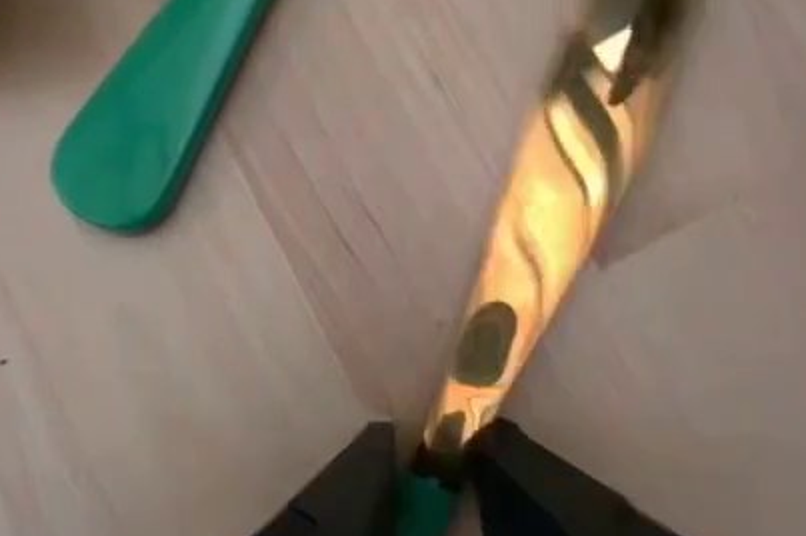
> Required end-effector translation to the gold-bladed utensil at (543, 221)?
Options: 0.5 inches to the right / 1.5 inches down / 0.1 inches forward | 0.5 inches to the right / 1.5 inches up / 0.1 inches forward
0.5 inches to the right / 1.5 inches up / 0.1 inches forward
